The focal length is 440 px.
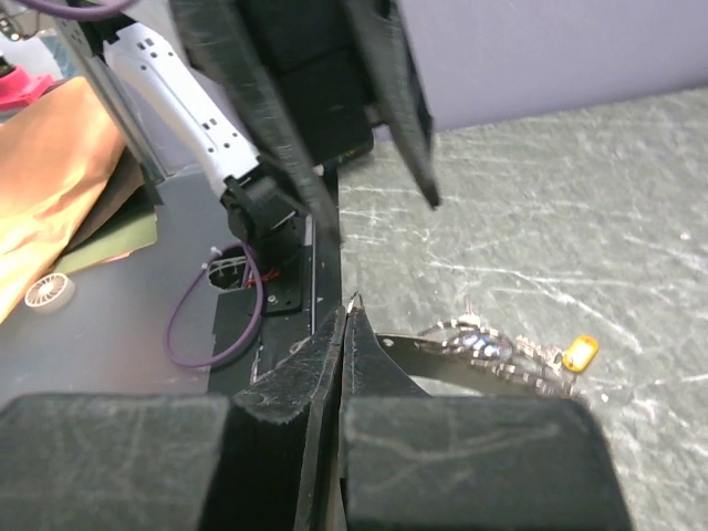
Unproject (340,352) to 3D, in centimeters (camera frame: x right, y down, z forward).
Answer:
(-0.5, 2.1, 10.3)

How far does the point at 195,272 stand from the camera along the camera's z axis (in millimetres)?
621

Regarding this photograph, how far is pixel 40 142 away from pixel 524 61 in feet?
2.868

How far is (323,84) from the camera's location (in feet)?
0.692

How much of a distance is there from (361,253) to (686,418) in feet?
1.296

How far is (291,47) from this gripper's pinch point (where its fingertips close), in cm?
13.0

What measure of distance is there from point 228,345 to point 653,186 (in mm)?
608

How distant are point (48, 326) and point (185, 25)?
0.589m

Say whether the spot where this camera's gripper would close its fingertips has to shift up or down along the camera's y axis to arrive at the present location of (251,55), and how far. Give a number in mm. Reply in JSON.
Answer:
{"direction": "up", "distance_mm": 104}

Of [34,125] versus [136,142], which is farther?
[34,125]

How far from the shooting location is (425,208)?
25.27 inches

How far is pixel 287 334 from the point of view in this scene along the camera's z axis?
1.724ft

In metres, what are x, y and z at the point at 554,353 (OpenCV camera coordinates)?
(0.202, 0.095, 0.455)

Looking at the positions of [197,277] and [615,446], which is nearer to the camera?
[615,446]

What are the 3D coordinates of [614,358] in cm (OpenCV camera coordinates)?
(25.9, 9.8, 44.2)

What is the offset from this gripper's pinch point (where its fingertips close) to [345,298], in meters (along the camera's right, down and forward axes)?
(-0.015, 0.026, 0.404)

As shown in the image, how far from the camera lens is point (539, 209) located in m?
0.604

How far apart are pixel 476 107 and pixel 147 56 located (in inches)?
21.37

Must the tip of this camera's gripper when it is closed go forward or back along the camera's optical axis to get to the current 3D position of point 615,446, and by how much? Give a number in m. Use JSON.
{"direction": "forward", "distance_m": 0.238}

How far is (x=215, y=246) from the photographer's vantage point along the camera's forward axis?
65.4cm

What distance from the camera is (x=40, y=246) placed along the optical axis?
0.675 m

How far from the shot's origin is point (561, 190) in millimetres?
622

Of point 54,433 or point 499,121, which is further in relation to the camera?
point 499,121

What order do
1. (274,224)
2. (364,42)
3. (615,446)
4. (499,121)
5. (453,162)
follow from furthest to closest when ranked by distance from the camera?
(499,121) → (453,162) → (274,224) → (615,446) → (364,42)

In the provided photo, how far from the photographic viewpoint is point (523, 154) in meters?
0.693

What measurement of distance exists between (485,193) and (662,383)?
1.098 feet

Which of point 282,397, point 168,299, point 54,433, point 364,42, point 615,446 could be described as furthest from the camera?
point 168,299
